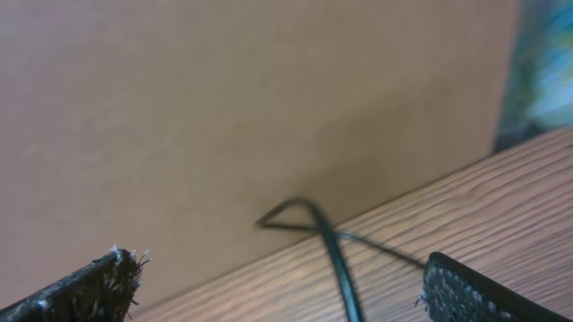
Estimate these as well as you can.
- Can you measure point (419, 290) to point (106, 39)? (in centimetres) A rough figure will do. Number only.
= 28
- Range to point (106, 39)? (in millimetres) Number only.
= 148
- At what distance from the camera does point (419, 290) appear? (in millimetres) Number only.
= 235
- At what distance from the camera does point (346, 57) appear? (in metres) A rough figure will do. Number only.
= 0.18
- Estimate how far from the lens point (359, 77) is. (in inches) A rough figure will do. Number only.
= 8
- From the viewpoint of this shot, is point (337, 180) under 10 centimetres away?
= No
